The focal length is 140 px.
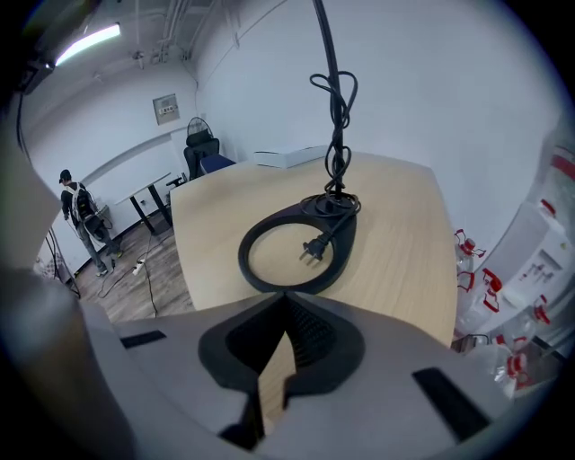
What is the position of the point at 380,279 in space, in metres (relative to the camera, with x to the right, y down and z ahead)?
(0.107, 0.061, 0.134)

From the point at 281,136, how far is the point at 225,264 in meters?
1.314

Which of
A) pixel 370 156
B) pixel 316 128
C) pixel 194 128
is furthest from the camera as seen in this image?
pixel 194 128

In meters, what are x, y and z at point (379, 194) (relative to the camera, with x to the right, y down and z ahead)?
(0.222, -0.080, 0.288)

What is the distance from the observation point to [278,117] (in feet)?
3.355

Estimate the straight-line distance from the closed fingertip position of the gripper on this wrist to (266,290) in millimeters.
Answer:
35

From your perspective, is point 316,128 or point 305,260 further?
point 316,128

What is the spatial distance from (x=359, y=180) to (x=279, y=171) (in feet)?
0.971

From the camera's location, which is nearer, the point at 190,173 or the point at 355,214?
the point at 355,214

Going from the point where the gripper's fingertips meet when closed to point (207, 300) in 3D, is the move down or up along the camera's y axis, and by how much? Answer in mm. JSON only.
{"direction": "down", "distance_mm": 34}

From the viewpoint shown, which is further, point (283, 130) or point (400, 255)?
point (283, 130)

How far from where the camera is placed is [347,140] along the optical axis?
0.765 m

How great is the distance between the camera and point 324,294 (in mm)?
132

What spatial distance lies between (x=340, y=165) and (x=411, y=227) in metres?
0.167

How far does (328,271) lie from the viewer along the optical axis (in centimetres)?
14.0

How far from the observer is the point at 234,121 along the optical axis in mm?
1496

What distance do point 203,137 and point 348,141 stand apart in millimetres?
1637

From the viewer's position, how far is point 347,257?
15.0cm

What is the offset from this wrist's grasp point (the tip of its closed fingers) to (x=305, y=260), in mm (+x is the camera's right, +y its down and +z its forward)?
(29, -10, 63)

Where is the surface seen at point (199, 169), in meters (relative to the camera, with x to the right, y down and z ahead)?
(-1.081, -0.706, 1.402)

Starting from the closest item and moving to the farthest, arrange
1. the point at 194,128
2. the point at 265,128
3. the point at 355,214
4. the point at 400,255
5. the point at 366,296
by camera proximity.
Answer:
the point at 366,296
the point at 400,255
the point at 355,214
the point at 265,128
the point at 194,128

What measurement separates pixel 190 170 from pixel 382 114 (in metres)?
1.954

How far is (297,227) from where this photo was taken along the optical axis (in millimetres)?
222

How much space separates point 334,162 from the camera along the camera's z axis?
0.194m

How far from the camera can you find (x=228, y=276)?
163 millimetres

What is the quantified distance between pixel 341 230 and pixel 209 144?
6.149ft

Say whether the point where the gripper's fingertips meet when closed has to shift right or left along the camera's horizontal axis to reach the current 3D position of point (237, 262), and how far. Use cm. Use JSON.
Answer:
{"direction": "left", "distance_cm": 6.3}
